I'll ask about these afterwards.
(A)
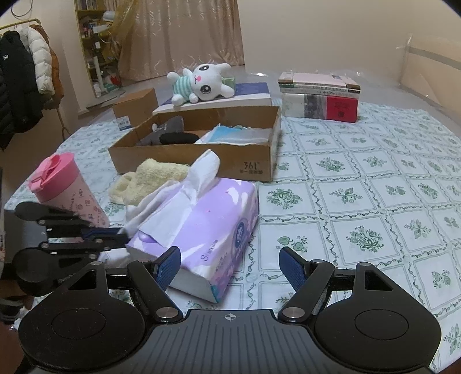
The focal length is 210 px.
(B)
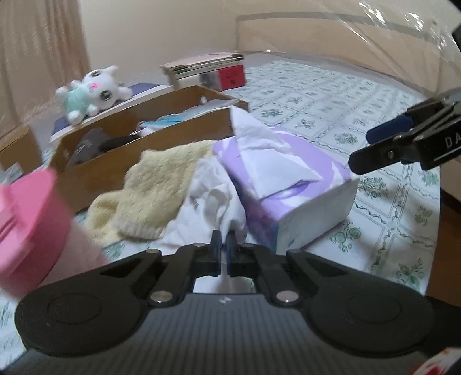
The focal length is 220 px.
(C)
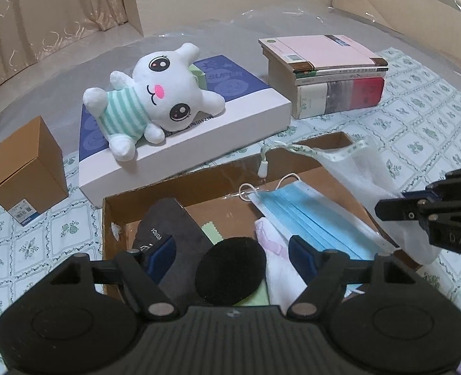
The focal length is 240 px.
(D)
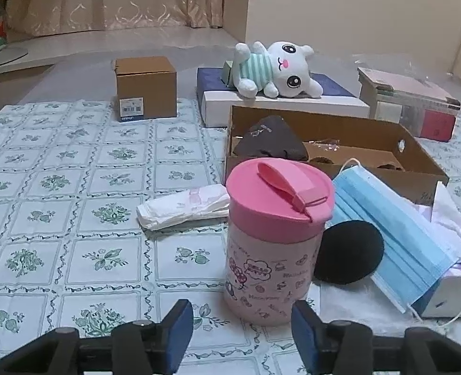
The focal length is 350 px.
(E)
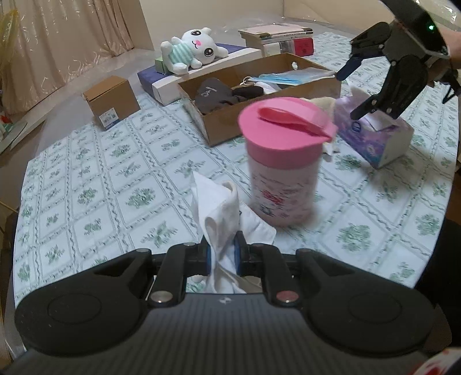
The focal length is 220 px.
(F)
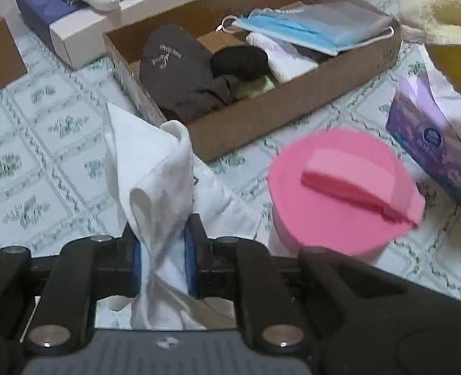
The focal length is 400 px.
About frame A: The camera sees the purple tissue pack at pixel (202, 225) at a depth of 201 mm.
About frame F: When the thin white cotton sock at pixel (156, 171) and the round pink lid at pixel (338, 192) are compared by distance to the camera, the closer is the thin white cotton sock.
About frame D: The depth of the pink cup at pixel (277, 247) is 274 mm.
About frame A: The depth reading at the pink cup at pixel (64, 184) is 229 mm.
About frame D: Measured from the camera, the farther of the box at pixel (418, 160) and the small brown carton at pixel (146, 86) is the small brown carton.
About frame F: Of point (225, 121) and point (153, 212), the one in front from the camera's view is point (153, 212).
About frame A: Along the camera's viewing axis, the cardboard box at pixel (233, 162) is 336 mm out.
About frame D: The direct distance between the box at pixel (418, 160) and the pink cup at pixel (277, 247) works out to 421 mm.
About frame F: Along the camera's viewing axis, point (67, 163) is 417 mm out.
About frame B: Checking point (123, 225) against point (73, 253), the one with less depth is point (73, 253).
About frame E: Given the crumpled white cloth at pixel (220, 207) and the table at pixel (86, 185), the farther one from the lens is the table.
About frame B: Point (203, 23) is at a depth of 1323 mm.
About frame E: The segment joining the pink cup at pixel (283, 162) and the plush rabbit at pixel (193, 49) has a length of 496 mm.
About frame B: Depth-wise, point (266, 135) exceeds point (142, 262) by 130 mm.
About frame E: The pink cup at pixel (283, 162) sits 188 mm from the camera.
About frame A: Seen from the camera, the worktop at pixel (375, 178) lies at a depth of 320 mm.
